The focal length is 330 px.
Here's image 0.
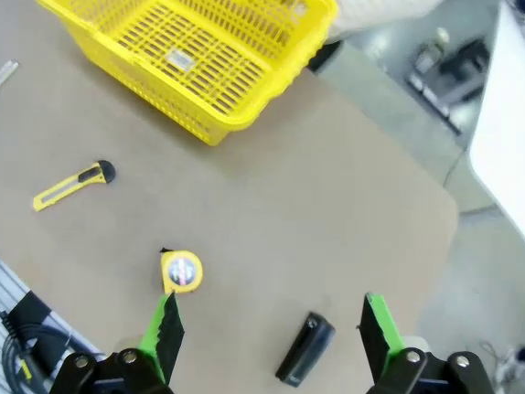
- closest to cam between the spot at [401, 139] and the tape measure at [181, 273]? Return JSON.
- {"result": "tape measure at [181, 273]"}
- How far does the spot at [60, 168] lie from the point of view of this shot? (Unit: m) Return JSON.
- {"result_m": 0.449}
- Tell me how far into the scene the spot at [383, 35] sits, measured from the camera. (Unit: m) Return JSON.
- {"result_m": 1.881}
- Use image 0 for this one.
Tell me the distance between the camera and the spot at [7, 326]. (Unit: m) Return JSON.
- {"result_m": 0.465}
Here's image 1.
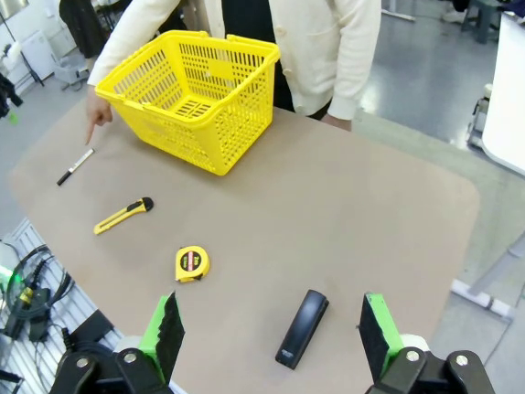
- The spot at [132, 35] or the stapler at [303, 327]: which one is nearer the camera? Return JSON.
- {"result": "stapler at [303, 327]"}
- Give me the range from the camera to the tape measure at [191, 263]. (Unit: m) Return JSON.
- {"result_m": 0.548}
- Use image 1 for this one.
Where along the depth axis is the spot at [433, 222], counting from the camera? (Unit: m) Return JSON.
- {"result_m": 0.538}
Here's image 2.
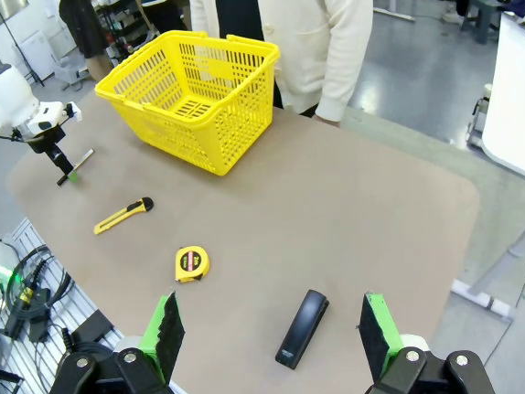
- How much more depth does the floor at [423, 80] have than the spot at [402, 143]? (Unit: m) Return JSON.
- {"result_m": 0.350}
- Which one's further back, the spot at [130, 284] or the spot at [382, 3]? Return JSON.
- {"result": "spot at [382, 3]"}
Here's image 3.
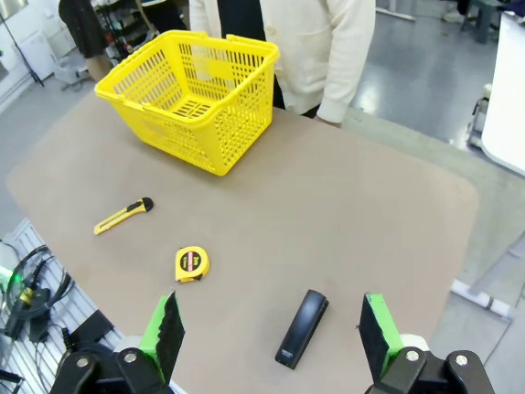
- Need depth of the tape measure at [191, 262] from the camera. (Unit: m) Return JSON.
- {"result_m": 0.550}
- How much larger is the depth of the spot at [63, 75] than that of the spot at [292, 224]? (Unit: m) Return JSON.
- {"result_m": 2.474}
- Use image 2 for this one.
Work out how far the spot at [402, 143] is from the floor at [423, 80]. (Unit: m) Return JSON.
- {"result_m": 0.764}
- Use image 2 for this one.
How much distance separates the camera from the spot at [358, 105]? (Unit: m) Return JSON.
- {"result_m": 2.095}
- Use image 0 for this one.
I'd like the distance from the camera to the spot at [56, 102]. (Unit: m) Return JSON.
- {"result_m": 0.462}
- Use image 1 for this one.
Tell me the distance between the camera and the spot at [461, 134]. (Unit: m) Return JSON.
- {"result_m": 1.820}
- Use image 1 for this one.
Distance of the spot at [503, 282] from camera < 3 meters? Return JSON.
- {"result": true}
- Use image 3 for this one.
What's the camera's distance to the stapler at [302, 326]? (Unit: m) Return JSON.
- {"result_m": 0.433}
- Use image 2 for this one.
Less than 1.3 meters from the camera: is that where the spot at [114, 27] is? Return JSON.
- {"result": false}
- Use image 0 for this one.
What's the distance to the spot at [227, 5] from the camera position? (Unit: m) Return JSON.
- {"result_m": 0.489}
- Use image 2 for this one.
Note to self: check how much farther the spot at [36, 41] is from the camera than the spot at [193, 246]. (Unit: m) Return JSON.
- {"result_m": 2.442}
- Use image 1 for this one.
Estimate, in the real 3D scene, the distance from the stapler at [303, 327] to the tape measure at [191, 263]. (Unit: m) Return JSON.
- {"result_m": 0.223}
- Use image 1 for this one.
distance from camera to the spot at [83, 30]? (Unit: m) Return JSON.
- {"result_m": 1.753}
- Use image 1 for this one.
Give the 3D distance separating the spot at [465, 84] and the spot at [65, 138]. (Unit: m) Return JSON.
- {"result_m": 2.571}
